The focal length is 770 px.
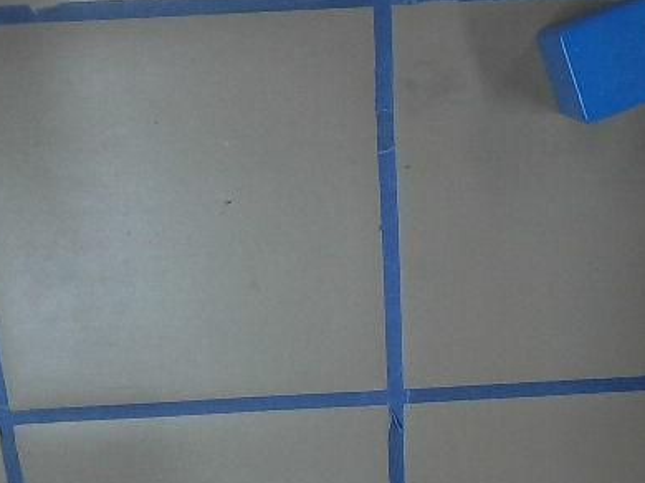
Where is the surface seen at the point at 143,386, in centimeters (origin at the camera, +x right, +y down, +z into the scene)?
(-11.1, 9.0, 48.5)

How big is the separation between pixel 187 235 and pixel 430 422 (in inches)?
7.54

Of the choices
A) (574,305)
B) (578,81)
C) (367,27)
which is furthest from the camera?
(574,305)

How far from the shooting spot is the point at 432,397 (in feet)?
1.578

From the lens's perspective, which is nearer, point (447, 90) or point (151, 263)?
point (447, 90)

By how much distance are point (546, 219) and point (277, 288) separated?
0.545 ft

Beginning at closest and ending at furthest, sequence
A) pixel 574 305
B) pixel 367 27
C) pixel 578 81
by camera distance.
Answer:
pixel 578 81
pixel 367 27
pixel 574 305

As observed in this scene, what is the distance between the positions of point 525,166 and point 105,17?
0.248m

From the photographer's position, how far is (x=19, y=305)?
47.5cm

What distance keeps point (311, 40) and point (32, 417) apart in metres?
0.290

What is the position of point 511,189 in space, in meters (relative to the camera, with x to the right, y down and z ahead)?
(0.111, -0.031, 0.445)

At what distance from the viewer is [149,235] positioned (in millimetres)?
461

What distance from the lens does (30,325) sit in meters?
0.477

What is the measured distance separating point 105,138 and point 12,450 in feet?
0.694

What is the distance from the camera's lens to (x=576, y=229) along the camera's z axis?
45.0 cm

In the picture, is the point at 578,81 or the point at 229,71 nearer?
the point at 578,81

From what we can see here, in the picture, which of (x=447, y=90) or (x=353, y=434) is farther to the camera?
(x=353, y=434)

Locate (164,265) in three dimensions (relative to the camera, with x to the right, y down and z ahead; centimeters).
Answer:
(-9.3, 1.4, 46.5)

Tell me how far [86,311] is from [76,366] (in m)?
0.037

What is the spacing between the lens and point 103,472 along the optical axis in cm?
50.2

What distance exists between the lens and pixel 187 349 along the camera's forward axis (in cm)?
47.8

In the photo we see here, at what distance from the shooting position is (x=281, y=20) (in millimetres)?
426

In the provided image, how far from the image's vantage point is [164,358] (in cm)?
48.0
